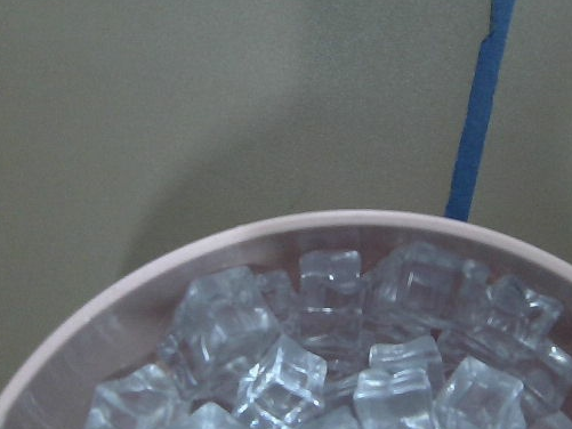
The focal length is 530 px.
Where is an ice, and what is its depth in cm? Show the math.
Pixel: (282, 390)
Opposite edges: (251, 428), (316, 356)
Apparent span = √((316 − 251)² + (428 − 356)²) = 97 px
True span ≈ 3.1 cm
Depth = focal length × true span / apparent span = 530 × 3.1 / 97 = 16.9 cm
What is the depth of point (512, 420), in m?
0.160
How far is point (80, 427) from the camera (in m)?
0.162
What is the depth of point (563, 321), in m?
0.153
